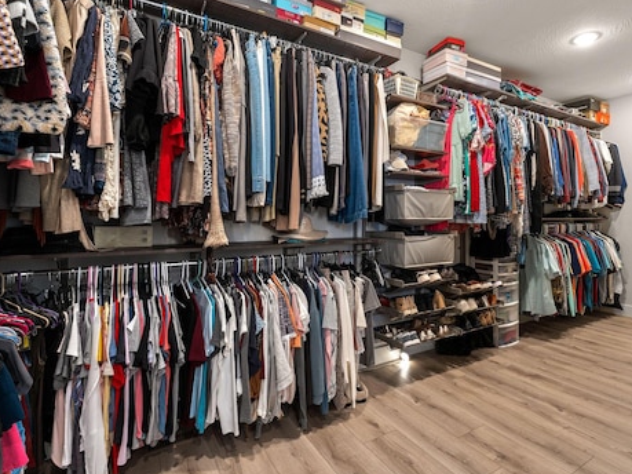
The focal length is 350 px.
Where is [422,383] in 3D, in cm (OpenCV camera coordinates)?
(78, 105, 250)

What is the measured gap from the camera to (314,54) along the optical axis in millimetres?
2226

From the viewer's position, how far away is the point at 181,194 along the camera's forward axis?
1.73 m

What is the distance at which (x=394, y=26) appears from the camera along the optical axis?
2.42 m

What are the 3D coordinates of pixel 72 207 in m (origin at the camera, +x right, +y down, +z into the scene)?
(-1.00, -0.13, 1.58)

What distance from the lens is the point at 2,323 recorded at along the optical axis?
1.35 meters

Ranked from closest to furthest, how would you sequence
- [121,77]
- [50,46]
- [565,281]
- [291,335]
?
[50,46], [121,77], [291,335], [565,281]

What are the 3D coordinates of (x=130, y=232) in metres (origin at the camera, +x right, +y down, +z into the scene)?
(-0.91, -0.03, 1.86)

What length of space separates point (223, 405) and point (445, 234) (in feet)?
5.77

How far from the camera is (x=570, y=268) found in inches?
129

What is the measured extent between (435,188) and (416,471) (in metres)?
1.85

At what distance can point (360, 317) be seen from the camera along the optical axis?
215 cm

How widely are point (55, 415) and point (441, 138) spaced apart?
105 inches

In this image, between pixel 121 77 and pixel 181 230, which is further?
pixel 181 230

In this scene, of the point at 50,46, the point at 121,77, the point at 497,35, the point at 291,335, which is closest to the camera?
the point at 50,46

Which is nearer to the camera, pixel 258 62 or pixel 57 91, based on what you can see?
pixel 57 91

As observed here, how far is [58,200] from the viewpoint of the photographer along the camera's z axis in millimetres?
1577

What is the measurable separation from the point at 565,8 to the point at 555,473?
2.85 m

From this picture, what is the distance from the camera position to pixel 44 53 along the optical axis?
1085 millimetres

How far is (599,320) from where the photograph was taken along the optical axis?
3754 mm

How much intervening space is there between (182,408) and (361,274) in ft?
4.04

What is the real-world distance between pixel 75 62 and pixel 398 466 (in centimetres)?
228

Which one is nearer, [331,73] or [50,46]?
[50,46]
